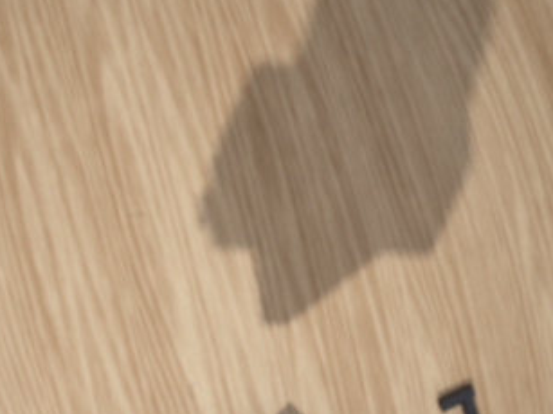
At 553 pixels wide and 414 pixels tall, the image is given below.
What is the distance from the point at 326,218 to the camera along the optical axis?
0.270 metres

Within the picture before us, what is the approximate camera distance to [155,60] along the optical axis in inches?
10.62

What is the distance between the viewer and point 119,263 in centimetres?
25.0

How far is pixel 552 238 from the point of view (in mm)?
290

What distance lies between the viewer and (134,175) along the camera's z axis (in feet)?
0.848

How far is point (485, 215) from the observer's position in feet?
0.935

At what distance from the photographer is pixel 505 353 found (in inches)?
10.82
